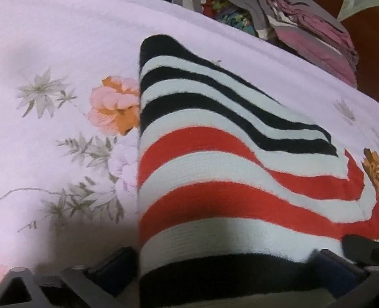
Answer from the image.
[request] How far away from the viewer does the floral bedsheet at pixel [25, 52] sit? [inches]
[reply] It's about 7.3 inches away.
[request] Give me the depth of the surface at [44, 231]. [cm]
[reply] Maybe 13.9 centimetres.
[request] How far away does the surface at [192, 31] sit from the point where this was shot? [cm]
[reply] I'd say 31.1 centimetres.
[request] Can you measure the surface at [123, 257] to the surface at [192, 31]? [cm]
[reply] That's roughly 27.4 centimetres.
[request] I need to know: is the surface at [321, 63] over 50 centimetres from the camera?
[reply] Yep.
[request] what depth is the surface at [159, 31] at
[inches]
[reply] About 11.1 inches from the camera.
